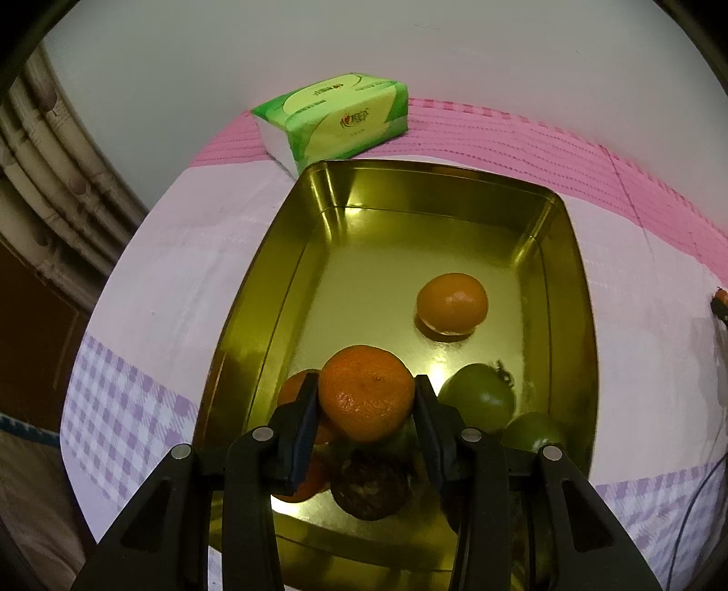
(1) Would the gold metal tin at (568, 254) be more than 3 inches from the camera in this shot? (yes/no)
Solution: Yes
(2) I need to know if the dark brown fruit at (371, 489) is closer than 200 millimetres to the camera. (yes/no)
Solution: Yes
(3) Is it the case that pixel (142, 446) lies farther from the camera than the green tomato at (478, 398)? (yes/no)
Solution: Yes
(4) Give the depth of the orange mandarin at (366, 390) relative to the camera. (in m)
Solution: 0.096 metres
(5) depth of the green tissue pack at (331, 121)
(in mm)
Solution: 200 millimetres
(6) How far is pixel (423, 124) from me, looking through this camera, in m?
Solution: 0.271 metres
